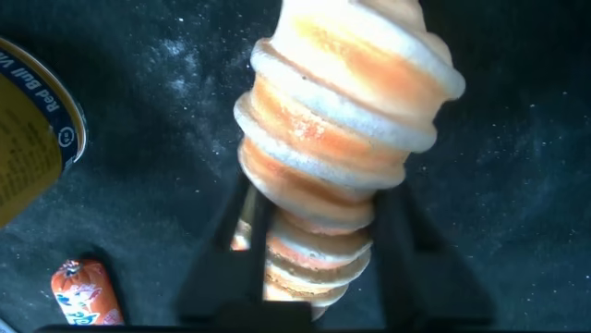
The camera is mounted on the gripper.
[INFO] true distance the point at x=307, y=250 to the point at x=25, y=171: 103 millimetres
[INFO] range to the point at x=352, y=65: 75 millimetres
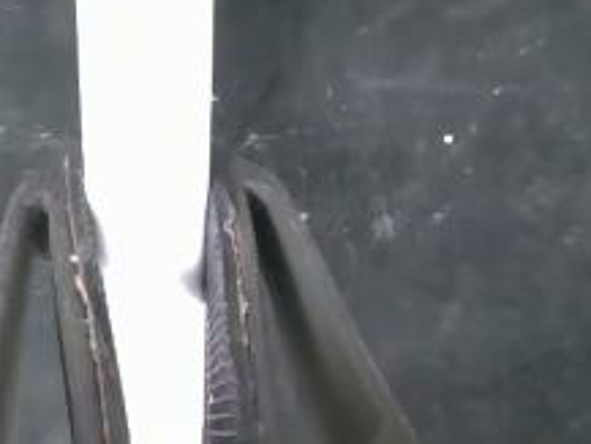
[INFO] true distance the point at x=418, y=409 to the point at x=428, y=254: 33 millimetres
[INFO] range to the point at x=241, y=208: 105 millimetres
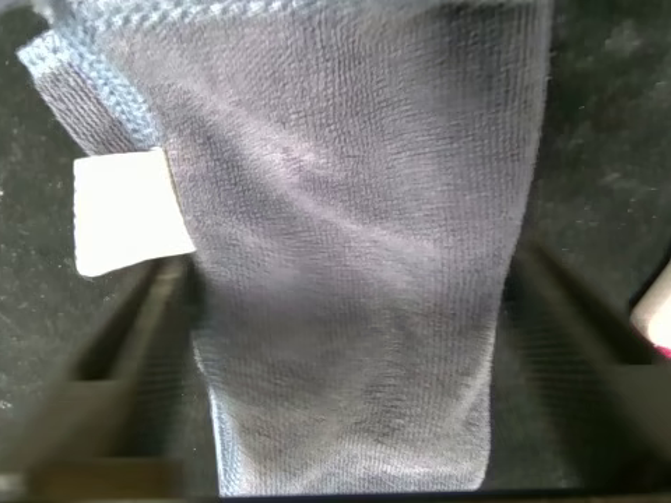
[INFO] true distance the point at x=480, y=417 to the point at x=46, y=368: 143 millimetres
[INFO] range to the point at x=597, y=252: 130 millimetres
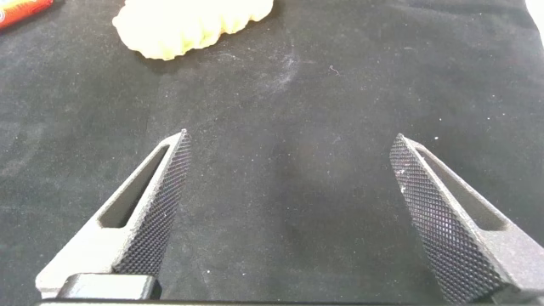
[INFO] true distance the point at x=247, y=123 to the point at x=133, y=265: 155 millimetres
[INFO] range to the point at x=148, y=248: 87 millimetres
